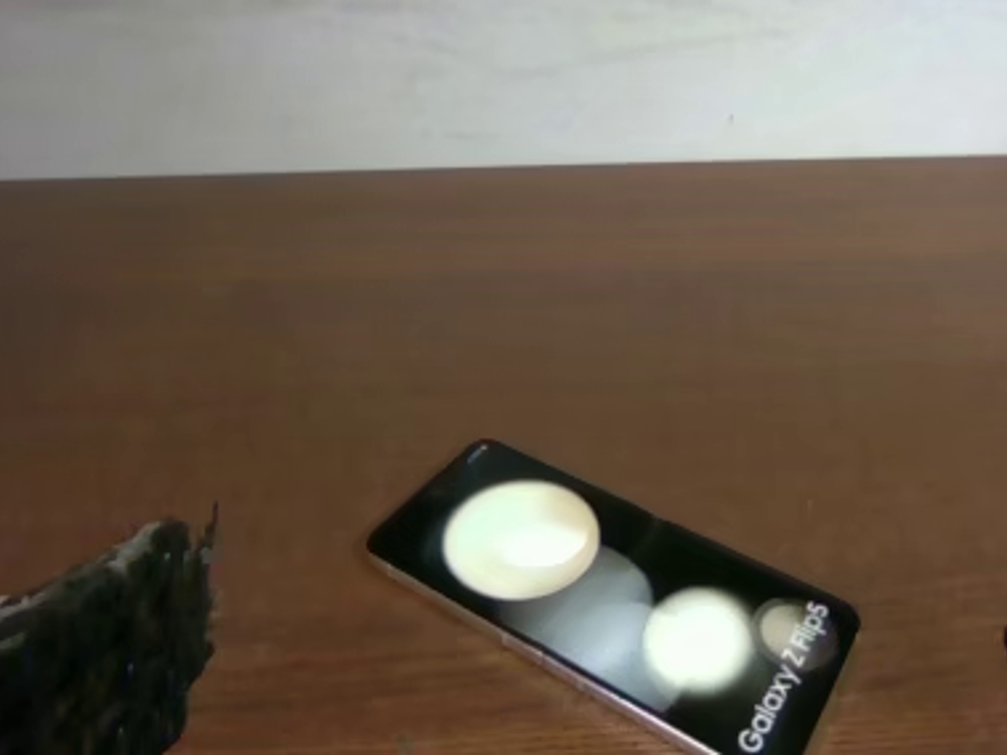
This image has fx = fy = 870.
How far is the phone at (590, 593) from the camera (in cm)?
31.4
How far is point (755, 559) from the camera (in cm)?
31.4
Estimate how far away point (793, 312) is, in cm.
46.0
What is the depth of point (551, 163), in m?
0.62
